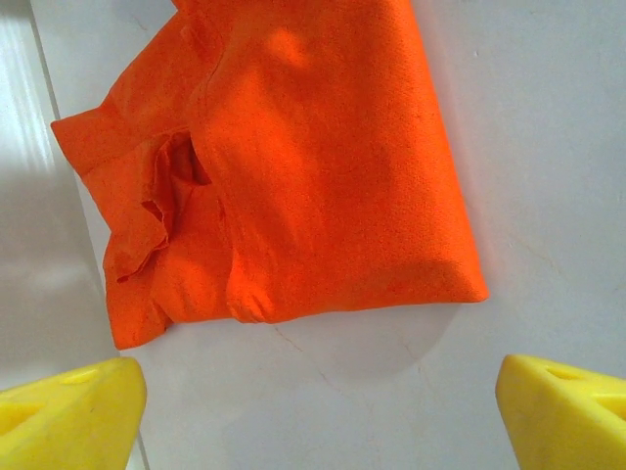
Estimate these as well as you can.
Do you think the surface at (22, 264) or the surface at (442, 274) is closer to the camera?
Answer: The surface at (442, 274)
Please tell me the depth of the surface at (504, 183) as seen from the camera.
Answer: 173 mm
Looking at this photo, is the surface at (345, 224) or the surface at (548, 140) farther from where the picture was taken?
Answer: The surface at (345, 224)
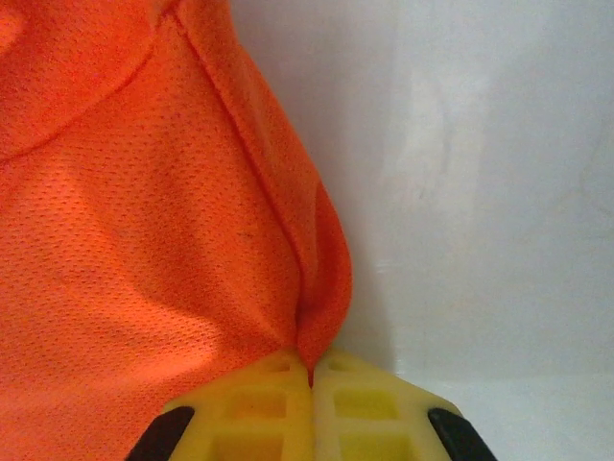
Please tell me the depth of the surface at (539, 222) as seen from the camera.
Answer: 81 mm
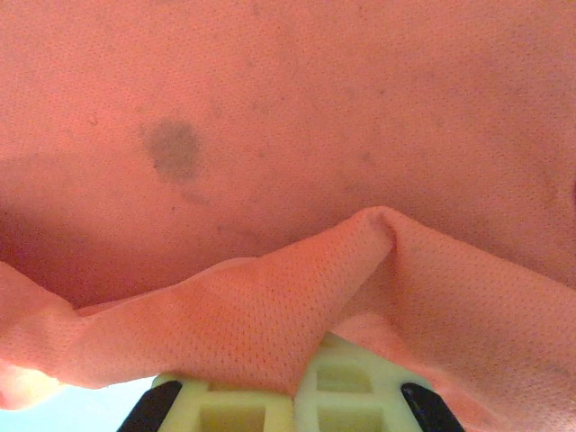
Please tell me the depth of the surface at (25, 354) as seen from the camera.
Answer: 85 mm
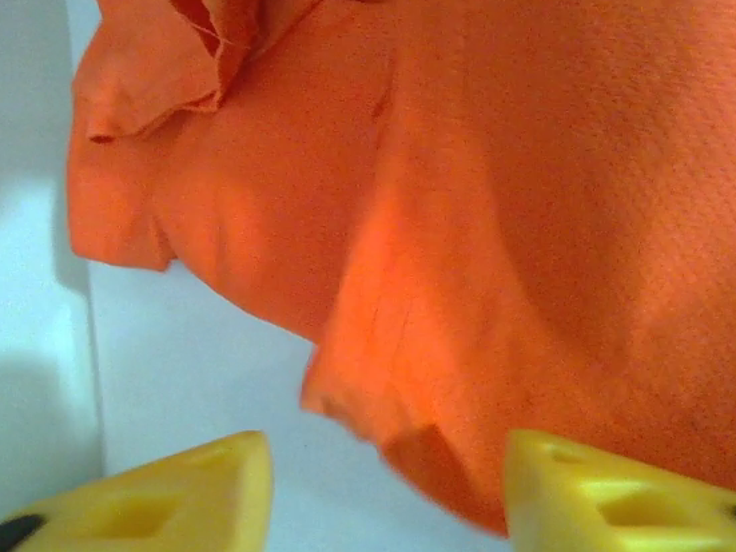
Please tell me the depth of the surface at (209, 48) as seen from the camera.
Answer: 161 mm
